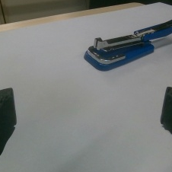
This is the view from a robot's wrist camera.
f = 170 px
Would the stapler at <123, 46> be farther from the viewpoint than the spot at pixel <151, 105>? (yes/no)
=> yes
The spot at pixel <110, 17> — depth? Tell me briefly.
=> The range from the camera to the spot at pixel <110, 17> is 454 mm.
Compute the depth of the spot at pixel <113, 49> in camera coordinates. Tell me briefly.
=> Seen from the camera, the spot at pixel <113, 49> lies at a depth of 271 mm.
Answer this for the image: the spot at pixel <165, 78> closer to the camera than the spot at pixel <43, 126>? (yes/no)
=> no
Compute the depth of the spot at pixel <40, 93> in camera coordinates. Tell me briefly.
=> The range from the camera to the spot at pixel <40, 93> is 216 mm.
What's the distance to the spot at pixel <55, 128> from the camera position? Tell me briefly.
=> The spot at pixel <55, 128> appears at a camera distance of 178 mm.
